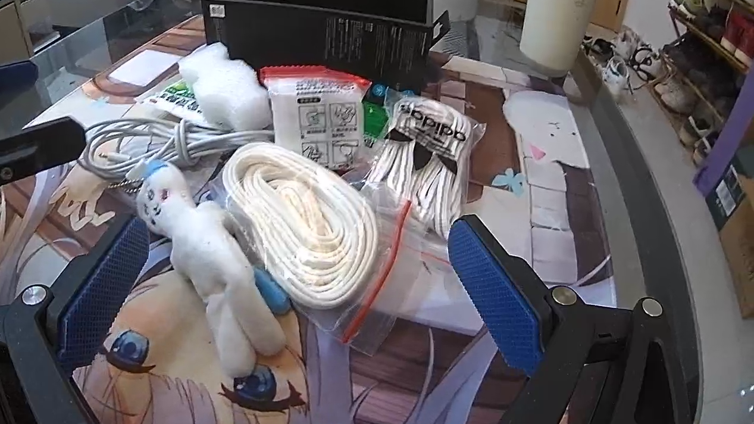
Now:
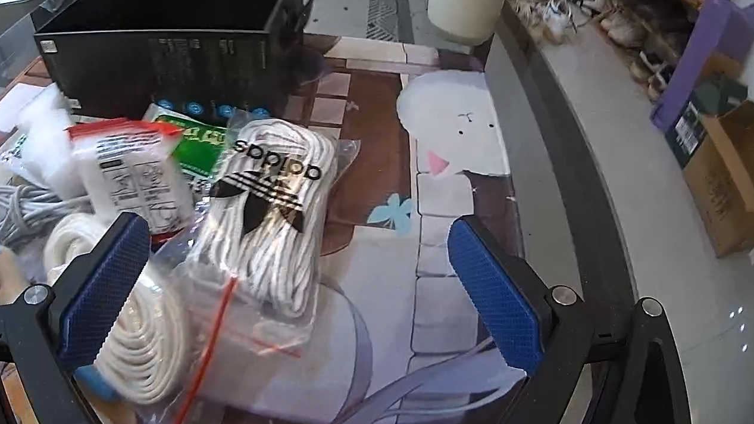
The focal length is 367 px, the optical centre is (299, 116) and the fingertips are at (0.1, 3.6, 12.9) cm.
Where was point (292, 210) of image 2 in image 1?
[448, 159]
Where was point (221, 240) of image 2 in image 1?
[396, 172]
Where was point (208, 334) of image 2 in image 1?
[389, 246]
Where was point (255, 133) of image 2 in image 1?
[412, 103]
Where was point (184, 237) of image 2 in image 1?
[359, 173]
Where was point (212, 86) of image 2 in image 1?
[373, 66]
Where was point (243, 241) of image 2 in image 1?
[414, 175]
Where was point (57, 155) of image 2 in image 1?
[245, 91]
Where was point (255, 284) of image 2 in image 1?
[424, 208]
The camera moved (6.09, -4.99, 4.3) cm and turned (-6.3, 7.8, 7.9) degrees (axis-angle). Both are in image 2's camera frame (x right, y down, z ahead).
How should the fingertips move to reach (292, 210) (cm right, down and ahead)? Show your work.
Match in image 1: (448, 159)
Lens distortion: small
With the camera's turn undone = (448, 159) rotated by (6.3, -7.8, -7.9) degrees = (394, 101)
Disparity in y = 101 - 210 = -109 px
Pixels from centre = 101 - 116 = -15 px
Depth = (focal length × move down - pixels from centre × move ahead) / disparity = (367 × (-4.99) - (-15) × 4.3) / (-109) = (-1831.33 - (-64.5)) / (-109) = -1766.83 / (-109) = 16.2 cm
Right of the camera = (x - centre x) × depth / focal length = (292 - 299) × 16.2 / 367 = -0.3 cm
Down from the camera = (y - centre y) × depth / focal length = (210 - 116) × 16.2 / 367 = 4.1 cm
From the fingertips = (right, down, depth) - fingertips = (-0.3, 4.1, 16.2) - (0.1, 3.6, 12.9) = (-0.4, 0.5, 3.3) cm
Between the fingers? no
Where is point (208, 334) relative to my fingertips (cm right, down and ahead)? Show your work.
Match in image 1: (389, 246)
Lens distortion: too large to triangulate
Depth ≈ 11.9 cm
Right of the camera ≈ -3.5 cm
Down from the camera ≈ 8.3 cm
From the fingertips = (right, down, depth) - fingertips = (-3.5, 8.3, 11.9) - (0.1, 3.6, 12.9) = (-3.6, 4.7, -1.0) cm
Between the fingers? no
